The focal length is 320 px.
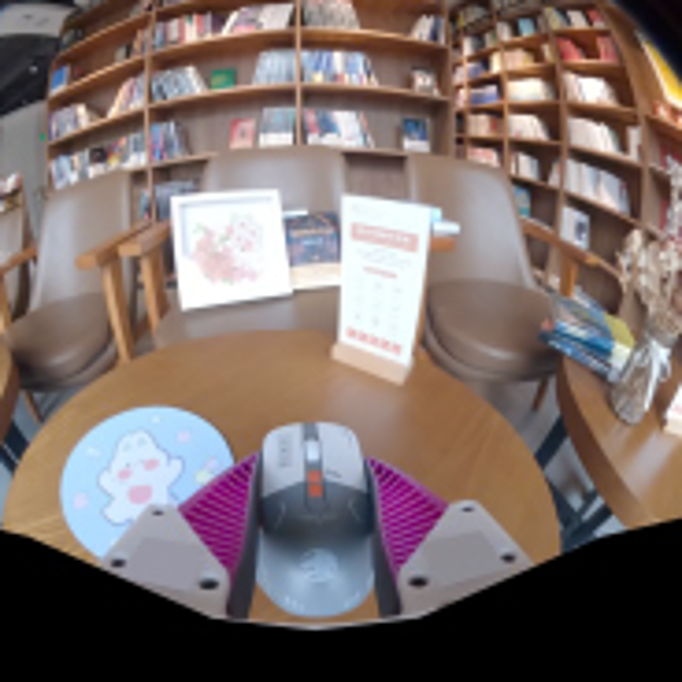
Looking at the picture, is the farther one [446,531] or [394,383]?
[394,383]

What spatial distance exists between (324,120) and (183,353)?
5.158 feet

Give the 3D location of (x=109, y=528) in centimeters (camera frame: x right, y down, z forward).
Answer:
(-20.4, 17.3, 19.6)

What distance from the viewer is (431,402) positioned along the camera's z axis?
0.380 m

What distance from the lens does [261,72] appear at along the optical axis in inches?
47.93

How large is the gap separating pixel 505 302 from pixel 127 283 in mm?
1113

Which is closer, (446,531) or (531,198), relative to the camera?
(446,531)

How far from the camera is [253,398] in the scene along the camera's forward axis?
36.9cm

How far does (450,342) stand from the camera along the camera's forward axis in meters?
0.732

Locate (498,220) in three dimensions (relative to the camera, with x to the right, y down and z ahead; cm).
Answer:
(56.1, -41.6, 98.7)

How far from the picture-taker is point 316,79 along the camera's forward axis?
4.212 ft

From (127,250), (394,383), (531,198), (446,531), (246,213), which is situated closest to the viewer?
(446,531)

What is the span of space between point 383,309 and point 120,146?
6.638 ft

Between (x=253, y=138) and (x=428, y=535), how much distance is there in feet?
6.689

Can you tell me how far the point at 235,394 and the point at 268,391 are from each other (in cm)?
4.1

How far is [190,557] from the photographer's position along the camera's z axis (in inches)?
2.71

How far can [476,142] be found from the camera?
2874 mm

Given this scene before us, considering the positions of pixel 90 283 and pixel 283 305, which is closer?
pixel 283 305

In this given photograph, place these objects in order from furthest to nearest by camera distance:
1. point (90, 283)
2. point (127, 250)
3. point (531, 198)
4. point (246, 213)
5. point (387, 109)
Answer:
point (531, 198), point (387, 109), point (90, 283), point (246, 213), point (127, 250)

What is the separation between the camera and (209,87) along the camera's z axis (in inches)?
53.62

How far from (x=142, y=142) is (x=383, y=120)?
1467 mm

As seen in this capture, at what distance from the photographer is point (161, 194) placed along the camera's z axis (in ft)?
5.000

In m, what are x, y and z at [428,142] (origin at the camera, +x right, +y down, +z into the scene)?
(0.547, -1.181, 1.634)
